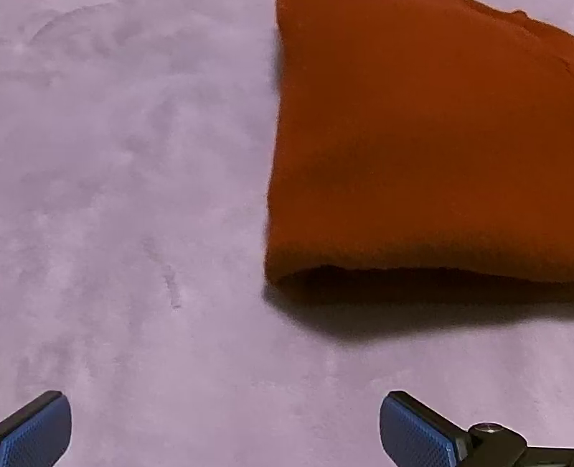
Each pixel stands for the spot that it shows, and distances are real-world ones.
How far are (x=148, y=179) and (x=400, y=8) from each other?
180mm

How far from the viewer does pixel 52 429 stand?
0.11m

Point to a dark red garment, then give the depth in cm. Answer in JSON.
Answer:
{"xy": [450, 130], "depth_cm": 24.3}

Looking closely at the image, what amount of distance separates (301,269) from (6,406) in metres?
0.16

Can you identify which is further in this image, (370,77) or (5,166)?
(5,166)

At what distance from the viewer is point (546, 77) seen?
272mm

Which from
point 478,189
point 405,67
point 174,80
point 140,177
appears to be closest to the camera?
point 478,189

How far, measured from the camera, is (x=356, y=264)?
0.23 metres

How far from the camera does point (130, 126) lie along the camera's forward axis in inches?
13.28

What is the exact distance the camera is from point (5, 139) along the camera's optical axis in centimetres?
34.1

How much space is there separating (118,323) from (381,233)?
0.439 ft

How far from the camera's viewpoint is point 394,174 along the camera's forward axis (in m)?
0.23

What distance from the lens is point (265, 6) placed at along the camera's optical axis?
40.9 centimetres

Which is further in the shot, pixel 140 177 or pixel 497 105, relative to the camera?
pixel 140 177

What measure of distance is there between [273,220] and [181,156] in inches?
3.89

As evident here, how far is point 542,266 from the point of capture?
22.8 centimetres

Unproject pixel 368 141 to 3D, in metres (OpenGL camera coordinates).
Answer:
(0.037, 0.041, -0.239)

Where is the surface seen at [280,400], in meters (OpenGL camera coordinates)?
(-0.002, -0.074, -0.230)

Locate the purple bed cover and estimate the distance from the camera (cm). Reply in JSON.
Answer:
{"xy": [5, 151], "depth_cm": 33.2}
